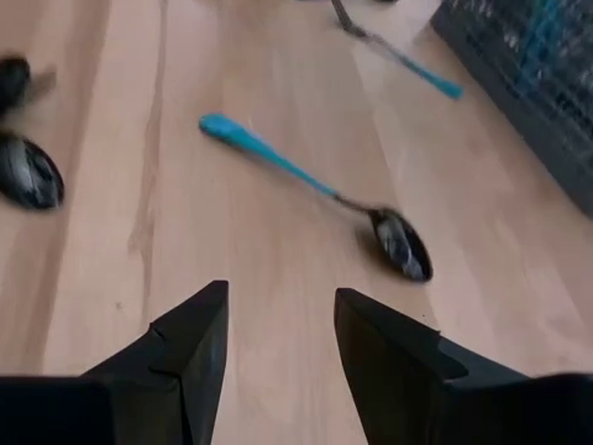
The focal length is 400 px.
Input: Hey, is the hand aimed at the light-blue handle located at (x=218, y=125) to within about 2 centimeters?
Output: nope
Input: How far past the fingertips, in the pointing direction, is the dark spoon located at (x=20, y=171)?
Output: 11.9 centimeters.
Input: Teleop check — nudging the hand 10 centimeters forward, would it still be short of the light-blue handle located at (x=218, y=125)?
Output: yep
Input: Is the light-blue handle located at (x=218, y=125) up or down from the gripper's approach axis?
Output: Up.
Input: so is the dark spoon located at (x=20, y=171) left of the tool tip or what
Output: yep
